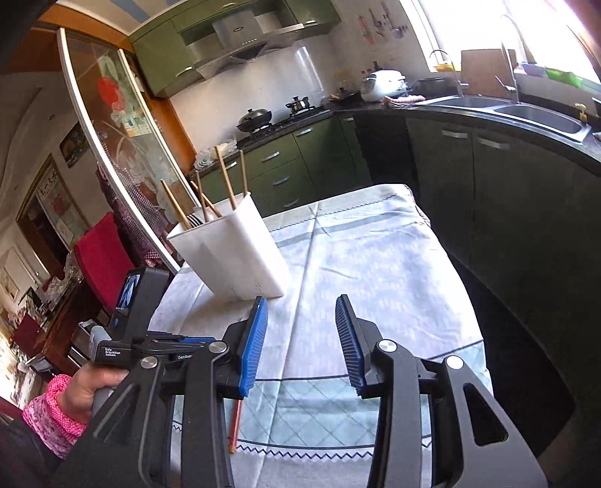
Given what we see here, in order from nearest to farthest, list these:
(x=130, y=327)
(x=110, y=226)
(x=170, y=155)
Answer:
(x=130, y=327)
(x=110, y=226)
(x=170, y=155)

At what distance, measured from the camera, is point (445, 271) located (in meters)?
0.262

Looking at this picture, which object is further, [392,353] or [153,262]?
[153,262]

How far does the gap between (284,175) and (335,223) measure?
145.3 centimetres

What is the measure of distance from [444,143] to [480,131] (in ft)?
0.714

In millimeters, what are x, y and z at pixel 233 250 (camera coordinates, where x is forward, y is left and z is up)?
(300, 87, -4)

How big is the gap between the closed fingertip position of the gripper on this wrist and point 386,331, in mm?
159

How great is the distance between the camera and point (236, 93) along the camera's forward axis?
1.786 meters

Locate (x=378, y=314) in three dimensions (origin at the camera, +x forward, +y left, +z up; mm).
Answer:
(263, -97, -80)

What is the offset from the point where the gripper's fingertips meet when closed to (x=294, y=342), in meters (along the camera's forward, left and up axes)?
(0.147, 0.006, -0.084)

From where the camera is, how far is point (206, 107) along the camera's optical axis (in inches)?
70.82

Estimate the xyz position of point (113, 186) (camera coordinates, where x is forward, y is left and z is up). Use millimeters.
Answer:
(746, 810, 270)

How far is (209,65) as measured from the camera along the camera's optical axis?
52.06 inches

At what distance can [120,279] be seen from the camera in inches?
37.65

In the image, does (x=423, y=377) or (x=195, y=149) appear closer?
(x=423, y=377)

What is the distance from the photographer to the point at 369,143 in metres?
1.342

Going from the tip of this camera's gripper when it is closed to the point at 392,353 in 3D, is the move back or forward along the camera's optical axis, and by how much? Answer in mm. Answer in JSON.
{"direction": "back", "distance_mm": 57}

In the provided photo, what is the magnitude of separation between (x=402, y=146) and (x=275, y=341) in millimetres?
1116

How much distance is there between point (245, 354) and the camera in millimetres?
78

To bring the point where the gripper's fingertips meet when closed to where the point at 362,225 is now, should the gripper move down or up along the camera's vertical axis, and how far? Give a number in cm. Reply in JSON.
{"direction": "up", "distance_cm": 7.9}

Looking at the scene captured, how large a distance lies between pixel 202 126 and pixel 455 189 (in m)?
2.143

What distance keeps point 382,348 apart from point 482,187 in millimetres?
853

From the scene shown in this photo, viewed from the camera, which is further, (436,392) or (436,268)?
(436,268)

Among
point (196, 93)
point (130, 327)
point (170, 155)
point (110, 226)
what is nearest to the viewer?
point (130, 327)

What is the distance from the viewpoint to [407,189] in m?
0.459

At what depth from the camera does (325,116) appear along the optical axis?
5.200 ft

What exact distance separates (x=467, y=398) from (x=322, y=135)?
187.4cm
